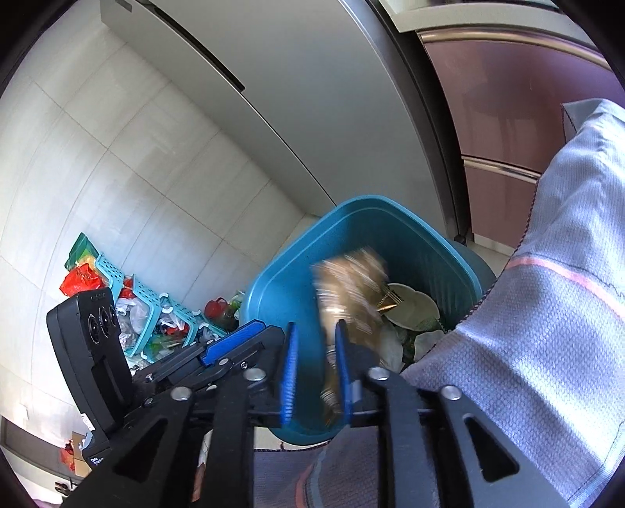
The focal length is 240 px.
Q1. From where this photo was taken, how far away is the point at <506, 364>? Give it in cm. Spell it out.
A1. six centimetres

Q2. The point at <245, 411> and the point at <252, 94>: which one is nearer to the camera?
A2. the point at <245, 411>

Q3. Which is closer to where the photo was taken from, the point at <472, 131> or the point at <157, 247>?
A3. the point at <472, 131>

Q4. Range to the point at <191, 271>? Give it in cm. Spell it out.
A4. one hundred seventeen centimetres

